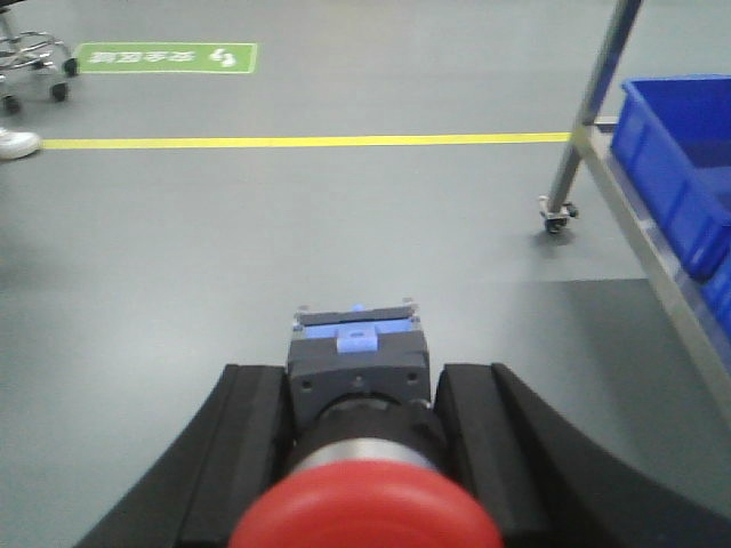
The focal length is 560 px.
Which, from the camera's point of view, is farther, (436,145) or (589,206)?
(436,145)

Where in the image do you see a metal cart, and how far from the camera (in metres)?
[583, 119], 1.393 metres

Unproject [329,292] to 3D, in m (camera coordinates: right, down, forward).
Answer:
(-0.093, 0.102, 1.526)

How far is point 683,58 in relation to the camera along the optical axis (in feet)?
8.402

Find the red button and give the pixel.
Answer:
[366,517]

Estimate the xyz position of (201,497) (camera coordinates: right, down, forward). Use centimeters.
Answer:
(-2.3, 3.4, 7.9)

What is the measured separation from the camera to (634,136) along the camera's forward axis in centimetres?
123.9

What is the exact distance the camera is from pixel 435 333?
4.705ft

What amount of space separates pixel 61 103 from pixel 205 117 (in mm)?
564

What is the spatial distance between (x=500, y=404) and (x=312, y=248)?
155.1cm

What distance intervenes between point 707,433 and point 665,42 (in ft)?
6.854

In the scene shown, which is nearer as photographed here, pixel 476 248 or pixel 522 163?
pixel 476 248

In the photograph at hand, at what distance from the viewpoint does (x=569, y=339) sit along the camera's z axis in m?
1.437

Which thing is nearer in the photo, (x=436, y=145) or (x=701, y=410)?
(x=701, y=410)

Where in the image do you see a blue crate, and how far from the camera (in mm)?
(674, 148), 1086 mm

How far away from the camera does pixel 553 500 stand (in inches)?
3.14

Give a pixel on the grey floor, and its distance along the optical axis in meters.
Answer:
(286, 228), 1.699 meters

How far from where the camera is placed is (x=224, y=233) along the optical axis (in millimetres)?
1677

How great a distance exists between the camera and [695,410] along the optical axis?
4.281 feet

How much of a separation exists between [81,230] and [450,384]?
70.21 inches

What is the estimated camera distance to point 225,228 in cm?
169.2
